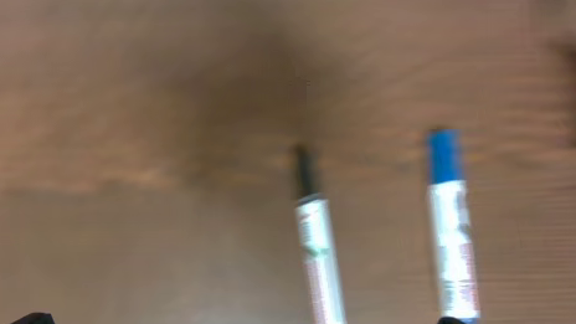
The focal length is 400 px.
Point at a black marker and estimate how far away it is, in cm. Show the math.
Pixel: (319, 258)
Opposite edges: (301, 247), (333, 242)
Span in pixels = sqrt((333 - 301)^2 + (247 - 242)^2) = 32 px
Actual span ≈ 2.4 cm
Depth = focal length * actual span / span in pixels = 400 * 2.4 / 32 = 30.0 cm
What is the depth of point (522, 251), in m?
0.28
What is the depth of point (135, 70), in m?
0.33
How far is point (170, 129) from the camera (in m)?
0.32
